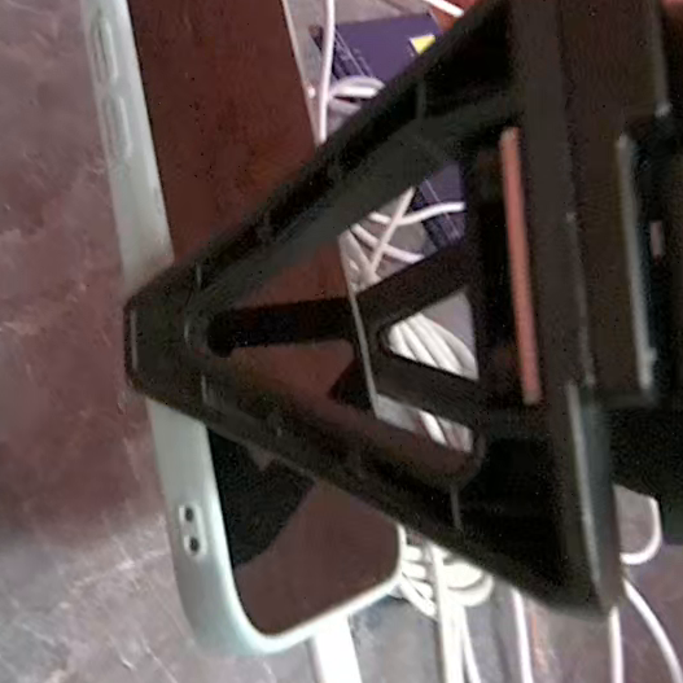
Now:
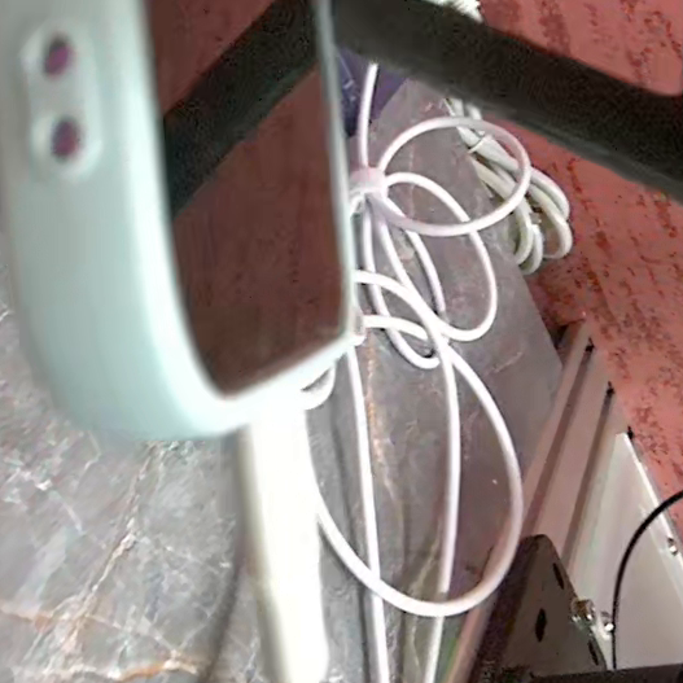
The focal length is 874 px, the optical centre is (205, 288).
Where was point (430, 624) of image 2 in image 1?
out of view
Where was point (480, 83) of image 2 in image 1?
moved
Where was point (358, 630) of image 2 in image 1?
out of view
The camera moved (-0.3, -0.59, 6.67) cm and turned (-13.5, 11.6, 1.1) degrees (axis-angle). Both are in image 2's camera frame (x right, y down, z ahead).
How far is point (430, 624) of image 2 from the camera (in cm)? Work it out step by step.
Same point in image 1: out of view, so can't triangulate
Estimated depth ≈ 28.6 cm
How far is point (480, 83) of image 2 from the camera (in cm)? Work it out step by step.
Same point in image 1: it moved, so can't triangulate
Estimated depth ≈ 11.9 cm
